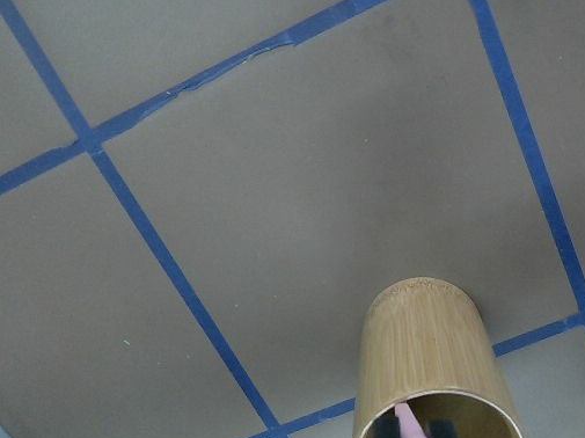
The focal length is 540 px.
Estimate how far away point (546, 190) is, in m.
0.328
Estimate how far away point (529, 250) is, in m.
0.342
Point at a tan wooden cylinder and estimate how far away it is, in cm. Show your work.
Pixel: (425, 345)
Edge pixels: (359, 373), (504, 381)
Size in pixels = √((504 - 359)² + (381 - 373)²) = 145 px
Physical size ≈ 7.2 cm
Distance from the camera = focal length · physical size / size in pixels = 540 · 7.2 / 145 = 26.8 cm
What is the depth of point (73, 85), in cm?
31.0
